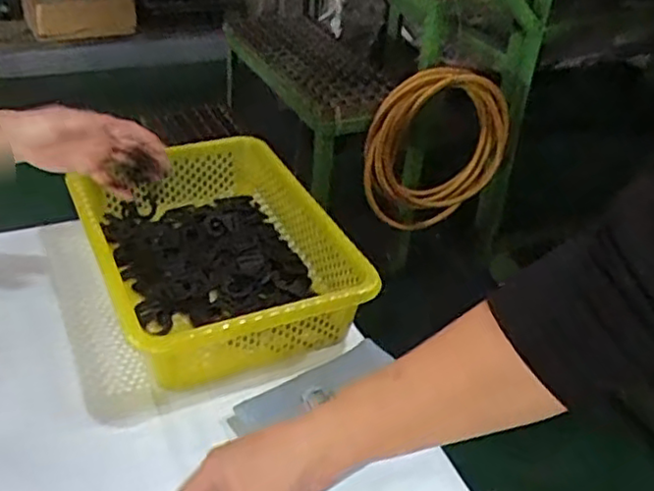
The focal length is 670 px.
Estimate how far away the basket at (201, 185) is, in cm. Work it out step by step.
Opposite edges: (124, 337), (366, 258)
True size ≈ 29.2 cm
Size in the image = √((366 - 124)² + (337 - 258)²) = 255 px
Depth = focal length · true size / size in the image = 670 · 29.2 / 255 = 76.7 cm
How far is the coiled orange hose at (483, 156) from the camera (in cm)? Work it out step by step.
Opposite edges: (426, 68), (425, 228)
True size ≈ 37.0 cm
Size in the image = √((426 - 425)² + (228 - 68)²) = 160 px
Depth = focal length · true size / size in the image = 670 · 37.0 / 160 = 154.9 cm
